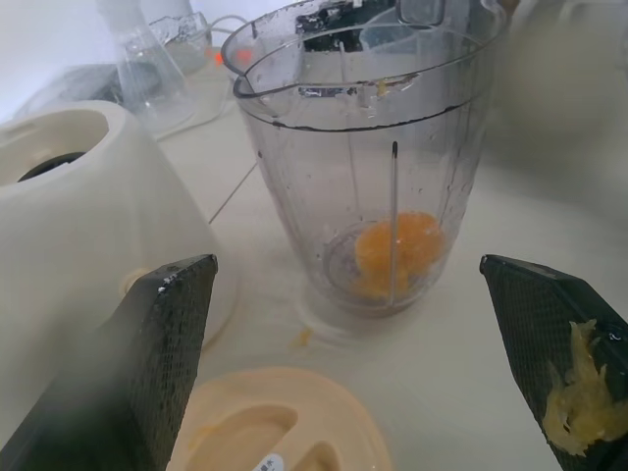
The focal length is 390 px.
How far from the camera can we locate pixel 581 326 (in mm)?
64

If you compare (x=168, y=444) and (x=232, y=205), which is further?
(x=232, y=205)

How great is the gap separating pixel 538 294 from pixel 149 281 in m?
0.075

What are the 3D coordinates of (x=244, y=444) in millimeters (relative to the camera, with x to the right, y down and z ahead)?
(-34, 105, 197)

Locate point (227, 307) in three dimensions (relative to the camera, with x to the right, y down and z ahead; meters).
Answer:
(-0.061, 0.051, 0.284)

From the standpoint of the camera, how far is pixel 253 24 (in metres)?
0.206

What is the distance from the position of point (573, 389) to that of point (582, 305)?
0.014 meters

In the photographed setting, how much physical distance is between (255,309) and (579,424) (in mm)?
235

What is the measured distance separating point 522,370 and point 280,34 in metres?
0.206

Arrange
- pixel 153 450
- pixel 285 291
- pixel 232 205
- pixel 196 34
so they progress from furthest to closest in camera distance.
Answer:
pixel 196 34, pixel 232 205, pixel 285 291, pixel 153 450

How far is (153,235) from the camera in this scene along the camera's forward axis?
235 mm

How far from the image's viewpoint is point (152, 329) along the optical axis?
0.206ft

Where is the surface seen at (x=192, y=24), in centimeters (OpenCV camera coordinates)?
(-21.0, -38.3, 68.2)

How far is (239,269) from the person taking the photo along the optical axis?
1.026ft

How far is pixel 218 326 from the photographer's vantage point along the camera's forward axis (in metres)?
0.274

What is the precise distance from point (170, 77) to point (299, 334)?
476 mm

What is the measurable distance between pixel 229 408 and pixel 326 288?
3.66 inches

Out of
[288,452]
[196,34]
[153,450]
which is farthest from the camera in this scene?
[196,34]

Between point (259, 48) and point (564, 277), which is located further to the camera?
point (259, 48)

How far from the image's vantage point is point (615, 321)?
0.061 metres

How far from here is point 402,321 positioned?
0.252m

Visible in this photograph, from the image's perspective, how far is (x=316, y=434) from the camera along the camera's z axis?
0.186 meters

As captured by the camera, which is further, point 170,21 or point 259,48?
point 170,21
